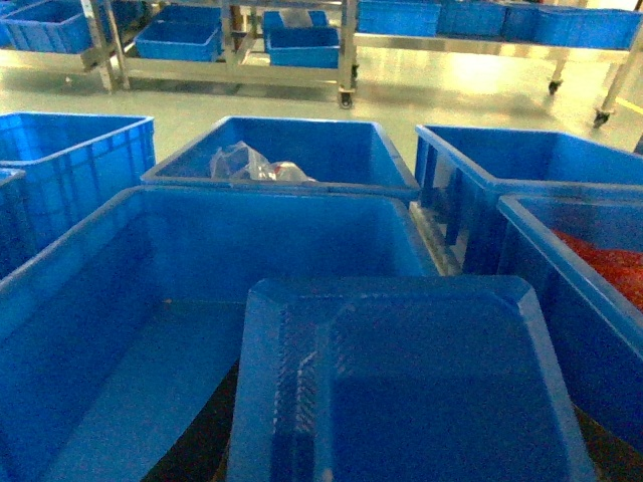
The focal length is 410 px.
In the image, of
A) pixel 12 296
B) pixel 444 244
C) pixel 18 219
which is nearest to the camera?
pixel 12 296

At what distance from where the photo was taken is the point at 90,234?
374mm

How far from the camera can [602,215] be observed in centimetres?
49.8

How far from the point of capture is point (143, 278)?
1.570 ft

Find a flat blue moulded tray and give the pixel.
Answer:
(422, 382)

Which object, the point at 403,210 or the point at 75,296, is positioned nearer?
the point at 75,296

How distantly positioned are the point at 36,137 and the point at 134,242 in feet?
2.26

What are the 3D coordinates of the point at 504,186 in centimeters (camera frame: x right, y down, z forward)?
(21.4, -7.9, 50.1)

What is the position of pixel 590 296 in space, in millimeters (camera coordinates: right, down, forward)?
(195, 36, 306)

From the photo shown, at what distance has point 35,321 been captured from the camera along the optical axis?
302mm

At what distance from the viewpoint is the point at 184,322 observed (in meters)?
0.49

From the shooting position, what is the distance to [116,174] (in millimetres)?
765

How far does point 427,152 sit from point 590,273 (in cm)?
53.9

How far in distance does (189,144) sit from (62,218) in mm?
222

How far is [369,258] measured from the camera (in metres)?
0.50

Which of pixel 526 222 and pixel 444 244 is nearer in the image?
pixel 526 222

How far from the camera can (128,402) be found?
391 millimetres

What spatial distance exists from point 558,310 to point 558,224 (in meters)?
0.18
